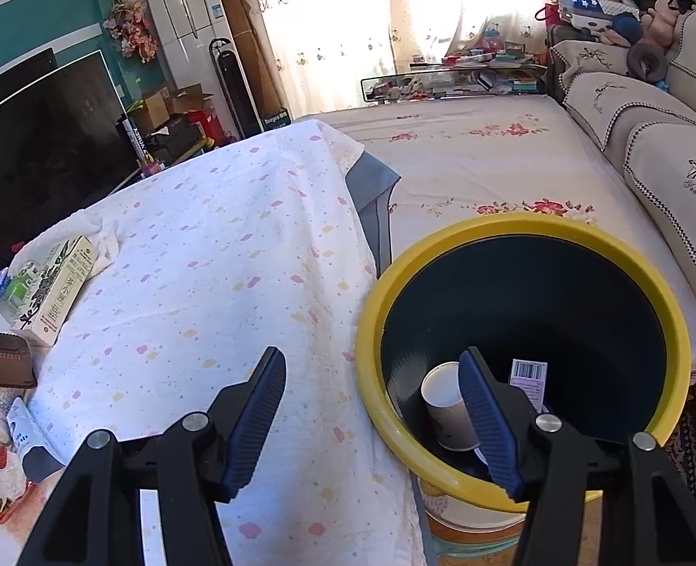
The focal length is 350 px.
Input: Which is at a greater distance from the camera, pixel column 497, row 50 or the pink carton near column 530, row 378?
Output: The farther one is pixel column 497, row 50.
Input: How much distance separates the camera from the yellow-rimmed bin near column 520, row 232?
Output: The camera is 0.9 feet from the yellow-rimmed bin near column 520, row 232.
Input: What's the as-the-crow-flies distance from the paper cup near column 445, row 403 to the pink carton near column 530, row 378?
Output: My estimate is 0.3 feet.
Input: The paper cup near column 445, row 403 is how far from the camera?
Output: The paper cup near column 445, row 403 sits about 1.0 feet away.
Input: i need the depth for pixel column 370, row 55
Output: I'd estimate 7.3 feet.
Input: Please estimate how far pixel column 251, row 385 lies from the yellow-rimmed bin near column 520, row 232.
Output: Best guess: 0.8 feet.
